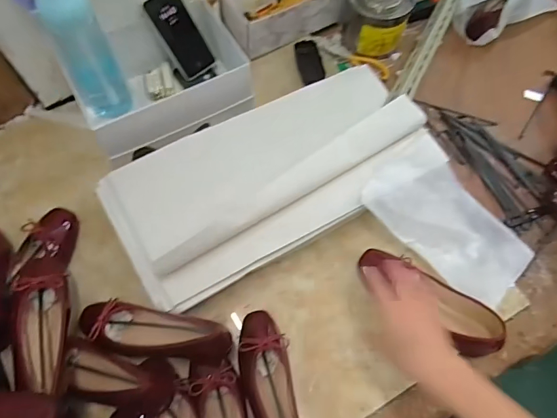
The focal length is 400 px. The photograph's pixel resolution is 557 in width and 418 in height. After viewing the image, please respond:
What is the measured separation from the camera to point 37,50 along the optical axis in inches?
28.21

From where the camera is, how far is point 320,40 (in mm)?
942

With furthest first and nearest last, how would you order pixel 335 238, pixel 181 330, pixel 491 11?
pixel 491 11, pixel 335 238, pixel 181 330

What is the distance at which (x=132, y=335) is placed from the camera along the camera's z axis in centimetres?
62.8

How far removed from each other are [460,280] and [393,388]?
0.708ft

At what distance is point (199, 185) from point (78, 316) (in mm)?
287

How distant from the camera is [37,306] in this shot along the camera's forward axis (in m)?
0.582

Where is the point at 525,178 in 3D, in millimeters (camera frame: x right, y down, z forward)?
(494, -59, 801)

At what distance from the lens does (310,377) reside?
2.055 ft

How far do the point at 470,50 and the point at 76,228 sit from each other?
925 mm

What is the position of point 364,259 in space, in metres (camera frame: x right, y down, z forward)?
(0.146, 0.087, 0.681)

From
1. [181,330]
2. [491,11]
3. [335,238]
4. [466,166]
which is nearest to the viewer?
[181,330]

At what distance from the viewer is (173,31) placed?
802 millimetres

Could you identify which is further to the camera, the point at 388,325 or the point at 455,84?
the point at 455,84

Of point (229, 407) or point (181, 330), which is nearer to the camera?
point (229, 407)

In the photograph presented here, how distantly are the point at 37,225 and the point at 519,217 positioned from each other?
87.1 cm

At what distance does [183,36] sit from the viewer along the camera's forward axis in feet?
2.673

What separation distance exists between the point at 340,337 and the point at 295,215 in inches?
8.39

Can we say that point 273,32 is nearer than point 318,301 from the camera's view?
No

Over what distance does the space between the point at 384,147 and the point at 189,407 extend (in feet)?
1.728

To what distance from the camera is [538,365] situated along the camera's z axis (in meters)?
1.471

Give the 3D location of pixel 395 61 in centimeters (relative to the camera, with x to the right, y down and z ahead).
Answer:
(26.8, -33.3, 94.2)

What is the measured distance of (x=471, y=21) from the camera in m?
0.930
